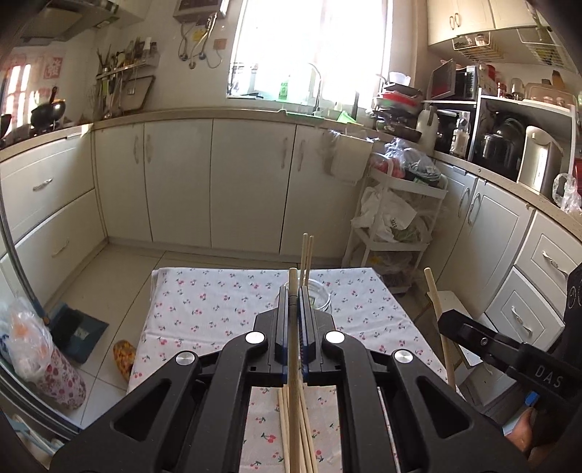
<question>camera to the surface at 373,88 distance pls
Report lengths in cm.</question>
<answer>132.7 cm, roughly.</answer>
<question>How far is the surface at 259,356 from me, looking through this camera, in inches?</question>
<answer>The depth is 2.9 in.</answer>
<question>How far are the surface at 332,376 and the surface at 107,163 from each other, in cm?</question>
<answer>That's roughly 136.1 cm.</answer>
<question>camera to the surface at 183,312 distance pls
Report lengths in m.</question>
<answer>Depth: 0.358 m.</answer>
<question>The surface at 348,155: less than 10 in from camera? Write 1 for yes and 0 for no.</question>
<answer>0</answer>
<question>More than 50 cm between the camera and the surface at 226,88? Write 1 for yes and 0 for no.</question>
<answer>1</answer>
